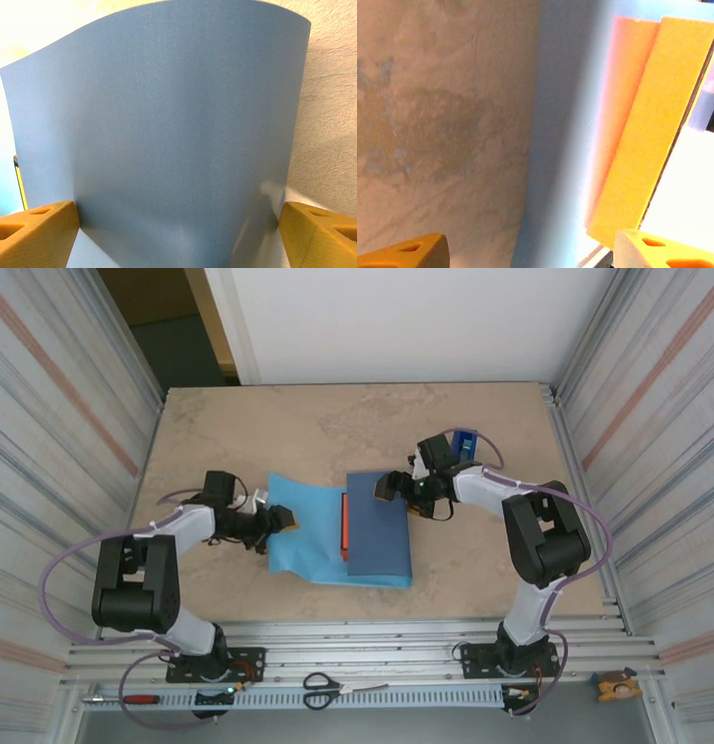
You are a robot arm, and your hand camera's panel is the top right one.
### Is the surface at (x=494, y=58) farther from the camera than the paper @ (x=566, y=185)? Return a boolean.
false

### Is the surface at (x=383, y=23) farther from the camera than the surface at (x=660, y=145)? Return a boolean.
false

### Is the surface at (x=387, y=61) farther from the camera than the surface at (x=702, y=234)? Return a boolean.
false

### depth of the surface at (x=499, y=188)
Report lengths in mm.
167 mm

